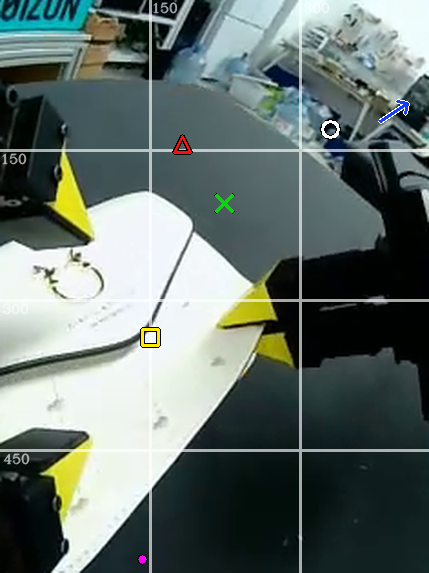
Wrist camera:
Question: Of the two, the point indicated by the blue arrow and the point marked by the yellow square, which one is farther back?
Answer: point indicated by the blue arrow

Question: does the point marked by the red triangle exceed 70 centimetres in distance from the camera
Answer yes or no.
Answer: no

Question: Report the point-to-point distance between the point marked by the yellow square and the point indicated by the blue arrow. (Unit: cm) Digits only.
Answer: 458.0

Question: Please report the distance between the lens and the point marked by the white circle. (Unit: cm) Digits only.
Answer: 392.3

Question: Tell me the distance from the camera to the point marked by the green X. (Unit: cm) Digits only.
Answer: 39.7

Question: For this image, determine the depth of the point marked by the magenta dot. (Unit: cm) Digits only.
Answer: 14.4

